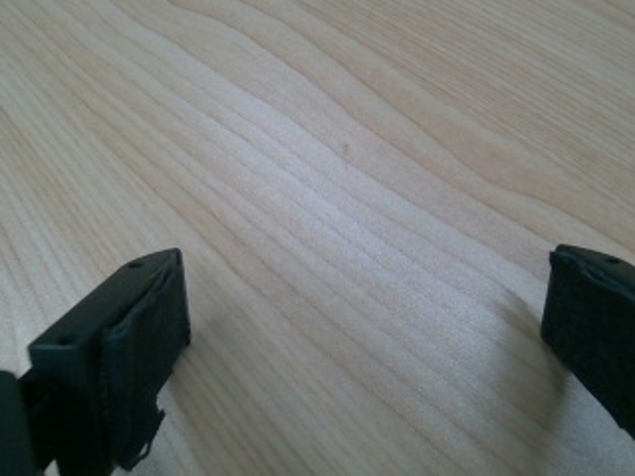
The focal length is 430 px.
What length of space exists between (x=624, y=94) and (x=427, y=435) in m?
0.126

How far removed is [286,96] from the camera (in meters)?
0.139

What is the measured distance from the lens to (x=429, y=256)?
111 mm

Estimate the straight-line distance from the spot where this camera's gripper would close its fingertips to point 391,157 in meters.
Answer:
0.035

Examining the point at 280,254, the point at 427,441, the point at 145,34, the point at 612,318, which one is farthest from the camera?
the point at 145,34

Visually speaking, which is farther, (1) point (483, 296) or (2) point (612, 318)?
(1) point (483, 296)

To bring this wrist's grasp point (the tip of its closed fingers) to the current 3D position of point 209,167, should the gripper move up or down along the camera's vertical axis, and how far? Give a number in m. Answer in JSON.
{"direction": "up", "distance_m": 0.027}

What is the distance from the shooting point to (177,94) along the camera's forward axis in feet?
0.459

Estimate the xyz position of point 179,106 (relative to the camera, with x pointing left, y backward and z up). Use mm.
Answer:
(44, -137, 42)

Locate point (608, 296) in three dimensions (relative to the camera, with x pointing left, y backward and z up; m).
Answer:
(-0.049, -0.071, -0.010)

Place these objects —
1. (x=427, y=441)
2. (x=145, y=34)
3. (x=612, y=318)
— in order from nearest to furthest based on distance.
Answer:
(x=612, y=318), (x=427, y=441), (x=145, y=34)

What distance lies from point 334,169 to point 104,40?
0.324 ft

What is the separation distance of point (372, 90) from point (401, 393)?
9.4 centimetres

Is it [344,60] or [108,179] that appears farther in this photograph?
[344,60]

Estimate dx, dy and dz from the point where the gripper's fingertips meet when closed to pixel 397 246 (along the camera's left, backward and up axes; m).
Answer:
(-0.010, 0.000, 0.004)

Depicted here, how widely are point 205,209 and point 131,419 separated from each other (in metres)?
0.067

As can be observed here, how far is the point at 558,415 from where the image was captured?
9.3cm

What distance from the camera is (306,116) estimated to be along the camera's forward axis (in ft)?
0.441

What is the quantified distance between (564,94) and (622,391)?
0.104 meters

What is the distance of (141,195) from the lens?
0.122 m

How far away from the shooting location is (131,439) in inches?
2.41

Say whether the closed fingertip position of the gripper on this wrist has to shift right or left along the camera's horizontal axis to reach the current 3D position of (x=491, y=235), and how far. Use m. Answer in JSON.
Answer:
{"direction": "right", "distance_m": 0.035}

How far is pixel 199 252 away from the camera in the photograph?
0.113 m

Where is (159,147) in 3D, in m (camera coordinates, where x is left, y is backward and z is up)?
(0.047, -0.129, 0.027)

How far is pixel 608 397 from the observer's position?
72 mm

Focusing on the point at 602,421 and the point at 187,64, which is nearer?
the point at 602,421
